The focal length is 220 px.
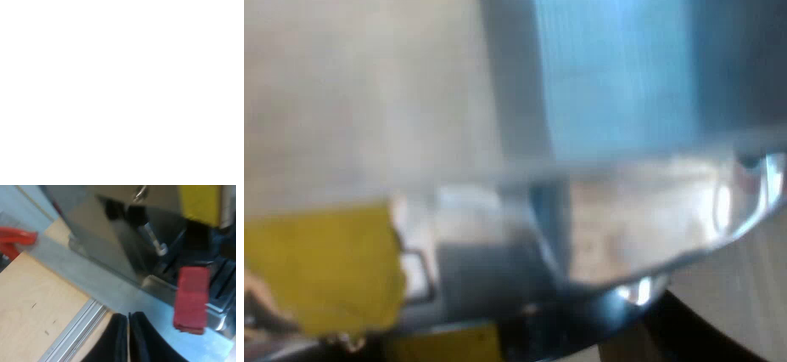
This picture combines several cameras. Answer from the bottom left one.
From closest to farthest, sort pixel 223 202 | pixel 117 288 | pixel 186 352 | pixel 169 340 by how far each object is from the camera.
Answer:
pixel 169 340
pixel 223 202
pixel 186 352
pixel 117 288

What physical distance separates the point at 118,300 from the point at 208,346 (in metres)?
0.136

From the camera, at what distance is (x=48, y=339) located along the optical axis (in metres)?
0.388

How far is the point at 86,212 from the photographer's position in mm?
259

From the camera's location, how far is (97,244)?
1.045 feet

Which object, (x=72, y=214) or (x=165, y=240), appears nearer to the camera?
(x=72, y=214)

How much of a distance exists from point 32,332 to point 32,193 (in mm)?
442

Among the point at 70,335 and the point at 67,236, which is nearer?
the point at 70,335

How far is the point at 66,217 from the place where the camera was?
313mm

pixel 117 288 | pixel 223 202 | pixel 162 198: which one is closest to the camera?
pixel 223 202

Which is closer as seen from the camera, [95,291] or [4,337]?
[95,291]

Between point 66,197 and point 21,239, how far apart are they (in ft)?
0.769

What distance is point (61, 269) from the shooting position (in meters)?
0.401

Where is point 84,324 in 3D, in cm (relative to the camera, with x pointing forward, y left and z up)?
(36.3, 5.9, -7.4)

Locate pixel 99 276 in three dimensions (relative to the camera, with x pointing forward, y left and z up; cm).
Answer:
(36.9, 3.5, 0.5)

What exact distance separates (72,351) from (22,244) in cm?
24.6

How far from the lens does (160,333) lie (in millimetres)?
90

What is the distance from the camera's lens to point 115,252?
11.72 inches

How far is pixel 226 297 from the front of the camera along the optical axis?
287mm

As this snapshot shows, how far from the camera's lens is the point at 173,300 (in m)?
0.309

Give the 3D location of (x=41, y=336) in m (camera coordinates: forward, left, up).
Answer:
(0.396, 0.139, -0.101)

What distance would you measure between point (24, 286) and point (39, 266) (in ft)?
0.166

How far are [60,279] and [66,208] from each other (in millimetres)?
194
